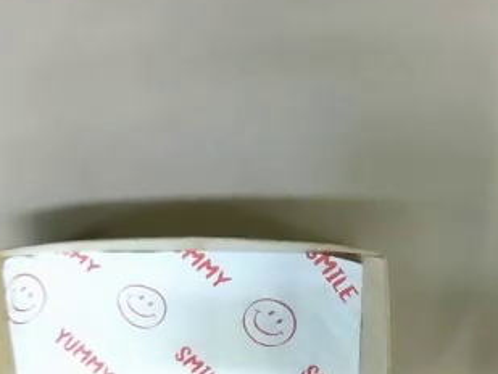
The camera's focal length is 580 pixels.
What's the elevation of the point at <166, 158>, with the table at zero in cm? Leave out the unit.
0.0

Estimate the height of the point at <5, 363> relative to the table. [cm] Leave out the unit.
2.2

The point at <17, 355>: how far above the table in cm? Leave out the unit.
1.7

